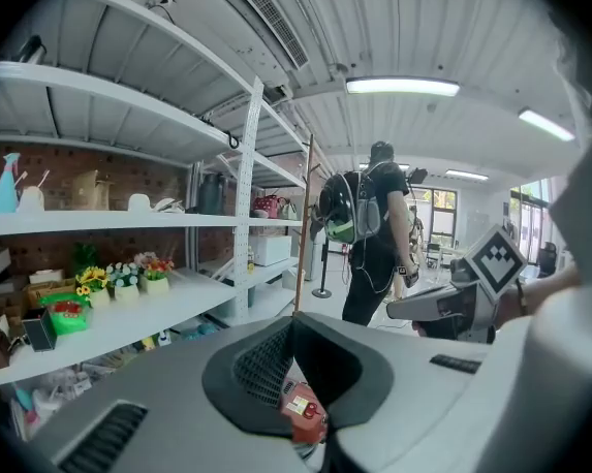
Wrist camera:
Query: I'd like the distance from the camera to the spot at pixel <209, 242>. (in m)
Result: 1.38
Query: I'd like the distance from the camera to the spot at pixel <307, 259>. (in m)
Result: 2.60
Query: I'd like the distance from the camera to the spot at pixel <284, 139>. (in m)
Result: 1.43
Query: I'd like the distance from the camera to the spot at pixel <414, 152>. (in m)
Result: 2.73
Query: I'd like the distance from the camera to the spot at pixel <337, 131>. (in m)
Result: 2.71
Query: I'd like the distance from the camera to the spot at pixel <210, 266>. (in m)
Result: 1.23
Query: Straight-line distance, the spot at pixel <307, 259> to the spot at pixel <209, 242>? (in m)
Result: 1.63
